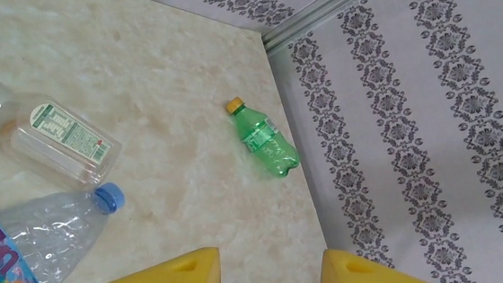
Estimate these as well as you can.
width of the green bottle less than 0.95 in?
No

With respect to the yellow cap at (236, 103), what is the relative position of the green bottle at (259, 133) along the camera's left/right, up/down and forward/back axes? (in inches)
Right: 1.6 in / down: 2.0 in / back: 0.7 in

